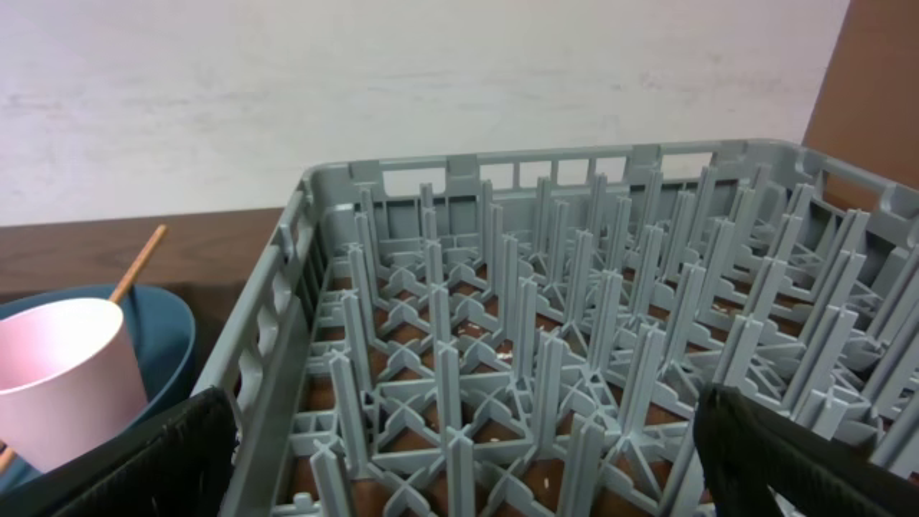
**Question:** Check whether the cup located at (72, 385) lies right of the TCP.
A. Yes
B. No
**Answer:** B

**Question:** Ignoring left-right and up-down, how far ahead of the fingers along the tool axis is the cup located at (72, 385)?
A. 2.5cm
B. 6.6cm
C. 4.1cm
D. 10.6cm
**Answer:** D

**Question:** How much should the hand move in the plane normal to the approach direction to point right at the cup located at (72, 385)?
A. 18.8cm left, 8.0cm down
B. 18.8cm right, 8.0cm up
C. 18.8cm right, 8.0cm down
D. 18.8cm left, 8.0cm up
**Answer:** A

